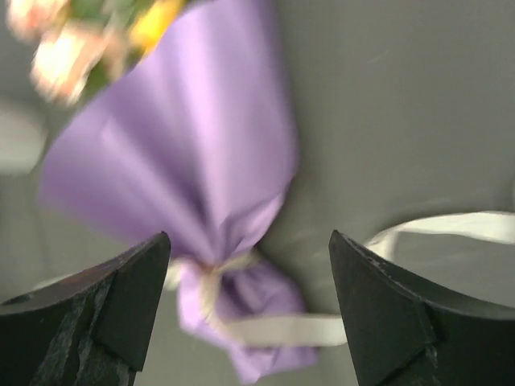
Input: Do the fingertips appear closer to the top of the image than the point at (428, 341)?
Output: Yes.
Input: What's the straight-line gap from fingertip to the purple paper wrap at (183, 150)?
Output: 0.149 m.
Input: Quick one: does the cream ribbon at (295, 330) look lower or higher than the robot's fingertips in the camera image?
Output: Lower.
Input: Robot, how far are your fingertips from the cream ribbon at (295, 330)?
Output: 0.190 m.
